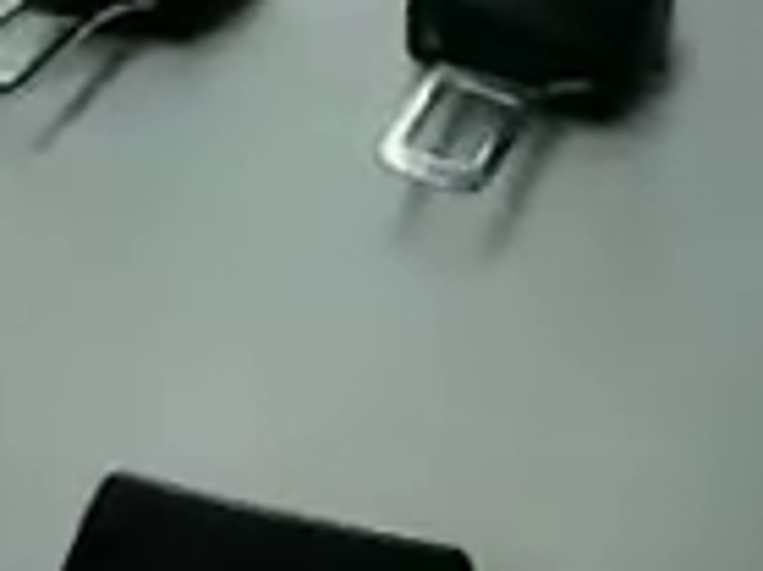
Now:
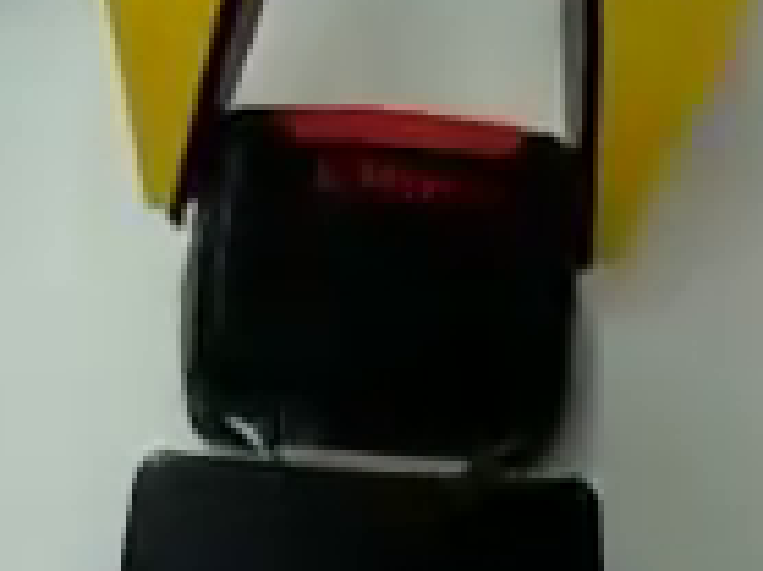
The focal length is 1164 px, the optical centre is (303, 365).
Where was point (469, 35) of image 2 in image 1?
[563, 187]
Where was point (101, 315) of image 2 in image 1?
[176, 359]
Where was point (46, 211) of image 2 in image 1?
[157, 266]
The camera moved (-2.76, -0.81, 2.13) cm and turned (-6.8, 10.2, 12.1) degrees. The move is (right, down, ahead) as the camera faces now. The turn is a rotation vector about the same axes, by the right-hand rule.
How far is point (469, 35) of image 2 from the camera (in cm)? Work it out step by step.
Match in image 1: (563, 187)
Lens distortion: too large to triangulate
Depth by eye: about 19.0 cm
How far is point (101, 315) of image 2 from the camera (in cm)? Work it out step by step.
Match in image 1: (176, 359)
Lens distortion: small
Without the rotation = (176, 359) rotated by (6.8, -10.2, -12.1) degrees = (-54, 269)
Parallax in x = -54 - 101 = -155 px
Pixels from centre = -54 - 303 = -357 px
Depth = (focal length * move right - pixels from centre * move ahead) / parallax = (1164 * (-2.76) - (-357) * 2.13) / (-155) = (-3212.64 - (-760.41)) / (-155) = -2452.23 / (-155) = 15.8 cm
